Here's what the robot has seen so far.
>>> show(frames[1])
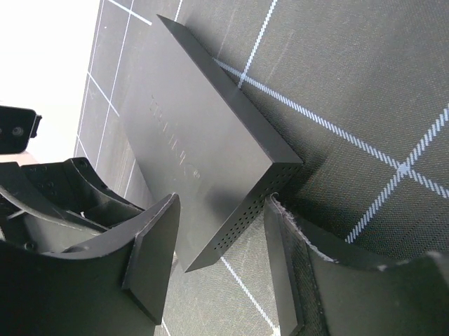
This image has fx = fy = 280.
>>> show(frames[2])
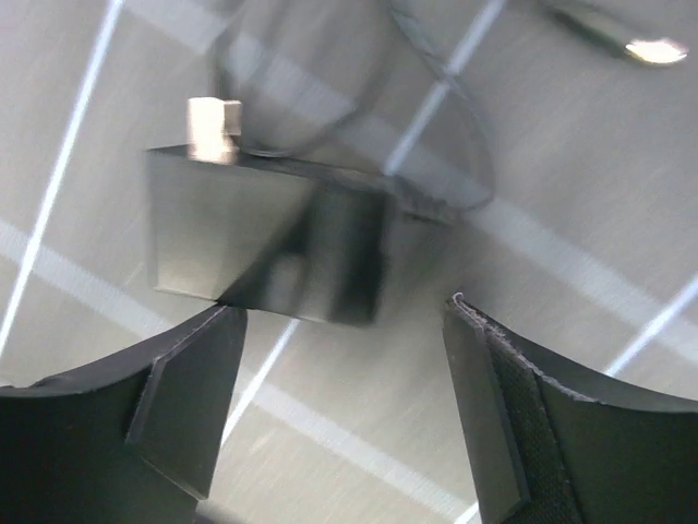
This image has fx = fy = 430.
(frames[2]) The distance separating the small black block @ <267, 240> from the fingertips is 43 mm.
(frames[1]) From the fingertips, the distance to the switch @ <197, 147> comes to 34 mm.
